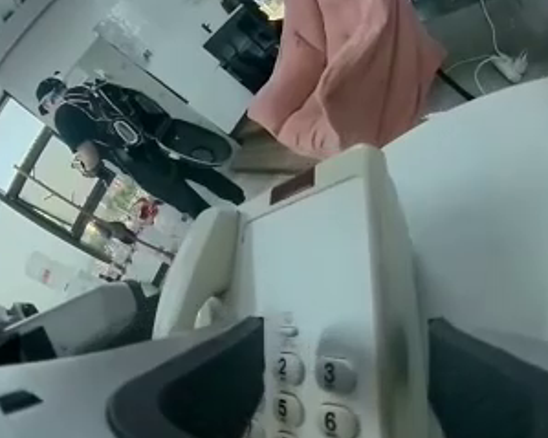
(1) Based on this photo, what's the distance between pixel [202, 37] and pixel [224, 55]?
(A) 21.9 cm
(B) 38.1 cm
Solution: B
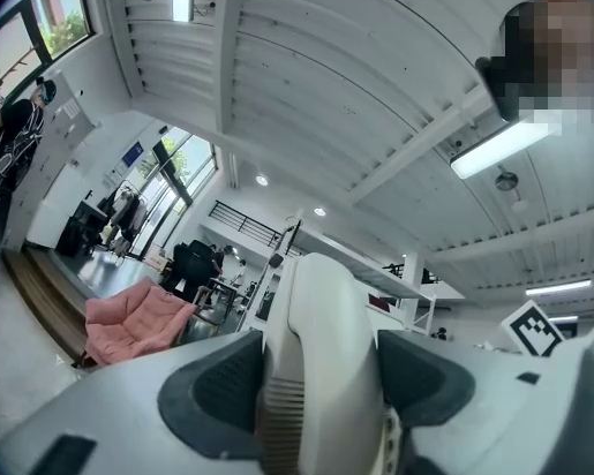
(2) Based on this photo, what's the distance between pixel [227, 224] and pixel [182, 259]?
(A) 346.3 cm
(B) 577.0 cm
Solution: B
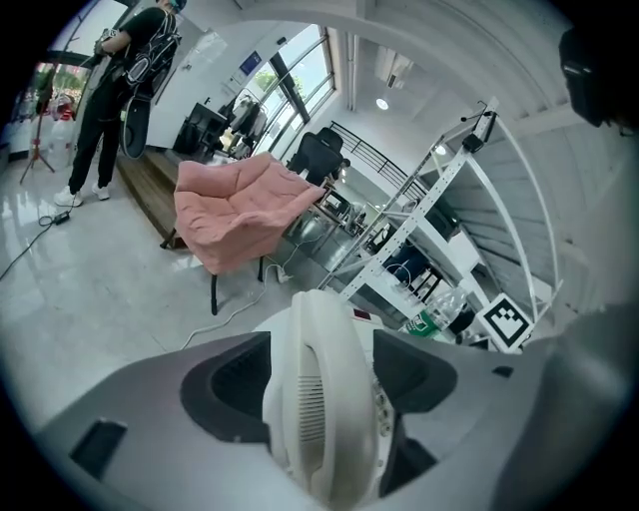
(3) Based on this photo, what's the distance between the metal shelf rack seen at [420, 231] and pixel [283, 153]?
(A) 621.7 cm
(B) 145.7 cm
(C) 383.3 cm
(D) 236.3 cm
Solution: A
